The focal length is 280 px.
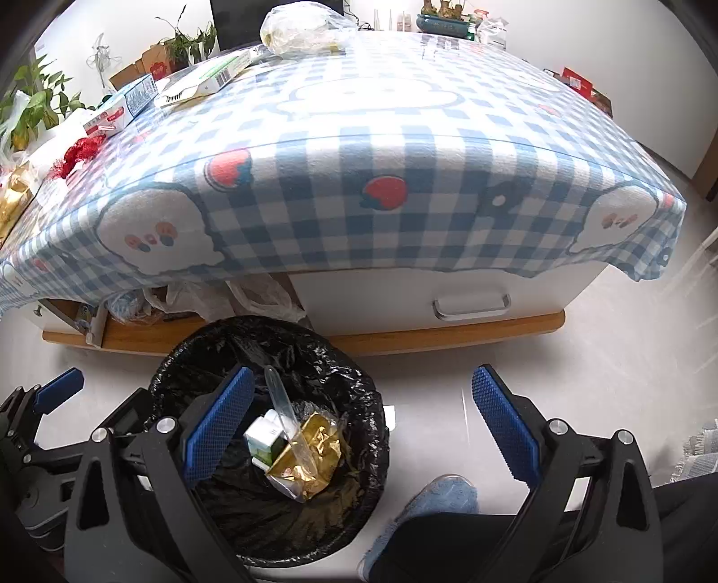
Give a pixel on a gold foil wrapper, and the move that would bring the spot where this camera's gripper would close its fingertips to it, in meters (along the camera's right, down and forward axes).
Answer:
(310, 453), offset (-0.091, 0.222, 0.253)

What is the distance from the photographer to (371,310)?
0.320m

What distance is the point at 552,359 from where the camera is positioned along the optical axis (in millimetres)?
519

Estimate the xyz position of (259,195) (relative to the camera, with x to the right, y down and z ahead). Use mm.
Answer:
(-53, -48, 125)

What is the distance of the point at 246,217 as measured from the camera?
13.6cm

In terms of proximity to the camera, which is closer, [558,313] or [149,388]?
[149,388]

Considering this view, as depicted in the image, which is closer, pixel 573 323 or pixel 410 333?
pixel 410 333

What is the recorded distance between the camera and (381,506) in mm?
387

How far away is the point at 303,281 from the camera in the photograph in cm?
26.1

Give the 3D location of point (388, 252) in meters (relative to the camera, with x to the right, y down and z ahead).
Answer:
(0.014, -0.025, 0.173)

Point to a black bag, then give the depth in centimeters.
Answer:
(359, 390), 24.7 centimeters

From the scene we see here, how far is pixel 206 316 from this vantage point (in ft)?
1.061

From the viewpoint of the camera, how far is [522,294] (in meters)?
0.320

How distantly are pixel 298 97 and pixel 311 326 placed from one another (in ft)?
0.858

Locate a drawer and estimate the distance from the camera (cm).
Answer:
(471, 305), 31.7 cm

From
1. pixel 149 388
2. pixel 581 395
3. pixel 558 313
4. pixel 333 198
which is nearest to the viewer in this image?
pixel 333 198

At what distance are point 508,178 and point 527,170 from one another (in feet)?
0.041

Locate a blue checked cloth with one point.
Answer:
(404,179)

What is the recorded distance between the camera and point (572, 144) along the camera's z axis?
0.420ft

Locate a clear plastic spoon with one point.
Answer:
[281, 403]

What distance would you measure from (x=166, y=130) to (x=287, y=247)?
15.2cm

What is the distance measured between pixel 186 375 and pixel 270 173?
0.953 ft
